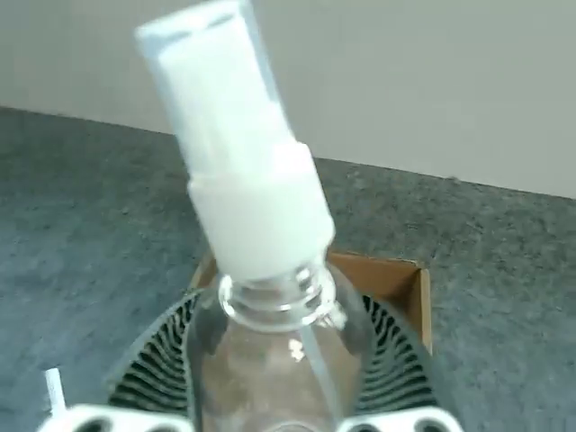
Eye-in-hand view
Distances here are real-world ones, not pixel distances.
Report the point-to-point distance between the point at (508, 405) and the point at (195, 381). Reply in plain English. I get 23.7cm.
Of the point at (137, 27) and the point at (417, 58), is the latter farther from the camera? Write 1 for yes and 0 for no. 0
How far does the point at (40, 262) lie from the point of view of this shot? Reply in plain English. Around 34.5cm.
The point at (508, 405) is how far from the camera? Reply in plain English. 25.0cm, roughly.
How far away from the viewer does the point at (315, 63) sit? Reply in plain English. I'd say 35.4cm.
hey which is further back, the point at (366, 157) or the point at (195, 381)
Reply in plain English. My answer is the point at (366, 157).
